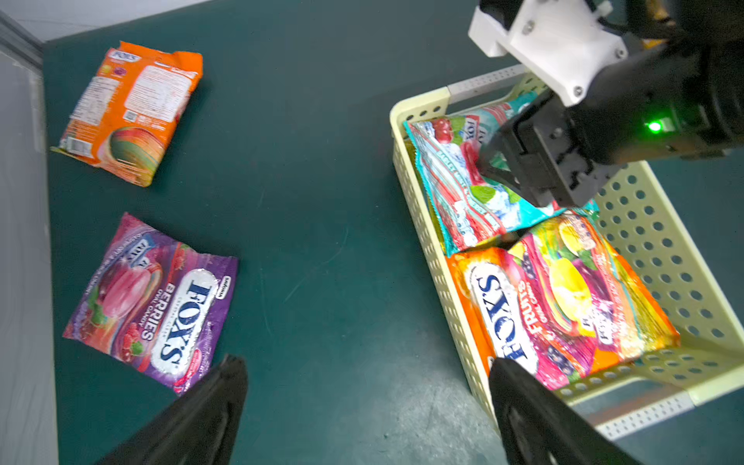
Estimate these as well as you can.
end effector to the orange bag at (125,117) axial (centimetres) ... 27
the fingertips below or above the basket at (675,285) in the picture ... below
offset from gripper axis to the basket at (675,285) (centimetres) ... 27 to the right, 6 down
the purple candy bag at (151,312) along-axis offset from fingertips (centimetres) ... 13
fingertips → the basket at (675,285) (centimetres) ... 30
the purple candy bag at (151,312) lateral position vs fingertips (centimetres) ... 21 to the left
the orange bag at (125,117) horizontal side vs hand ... left
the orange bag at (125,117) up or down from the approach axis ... up
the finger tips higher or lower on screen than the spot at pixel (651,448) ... higher
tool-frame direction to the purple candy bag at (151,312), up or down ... down
